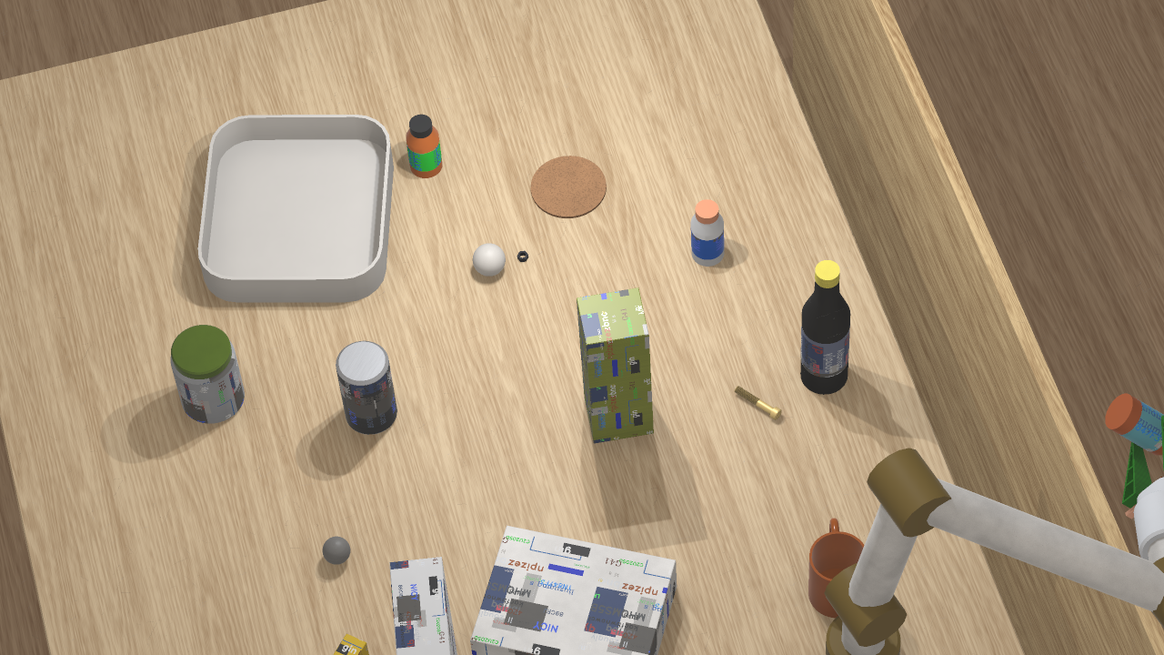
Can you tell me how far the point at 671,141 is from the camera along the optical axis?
4.326 metres

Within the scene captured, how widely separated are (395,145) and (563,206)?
0.253 meters

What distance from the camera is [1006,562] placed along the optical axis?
436.9 cm

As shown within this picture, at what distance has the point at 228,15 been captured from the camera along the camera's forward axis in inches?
217.67

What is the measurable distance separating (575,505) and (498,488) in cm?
9.9

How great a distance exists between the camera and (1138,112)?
5.328 metres

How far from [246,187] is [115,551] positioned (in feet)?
1.865

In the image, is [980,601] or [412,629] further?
[980,601]

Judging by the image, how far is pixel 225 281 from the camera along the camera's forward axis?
13.693ft

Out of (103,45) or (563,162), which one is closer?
(563,162)

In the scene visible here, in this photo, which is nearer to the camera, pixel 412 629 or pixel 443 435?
pixel 412 629

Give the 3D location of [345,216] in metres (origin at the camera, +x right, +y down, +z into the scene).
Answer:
(-0.313, -0.147, 4.277)

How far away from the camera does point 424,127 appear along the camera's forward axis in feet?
13.915

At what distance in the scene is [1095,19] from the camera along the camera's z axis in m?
5.441

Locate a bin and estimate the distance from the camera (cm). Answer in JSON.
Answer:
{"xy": [296, 208], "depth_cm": 428.7}

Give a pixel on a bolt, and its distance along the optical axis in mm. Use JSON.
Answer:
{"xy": [759, 403], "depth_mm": 4073}

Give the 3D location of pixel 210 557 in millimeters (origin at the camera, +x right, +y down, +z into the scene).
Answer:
(-458, 283, 3997)

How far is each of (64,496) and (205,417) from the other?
20.1 cm

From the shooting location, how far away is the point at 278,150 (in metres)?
4.342
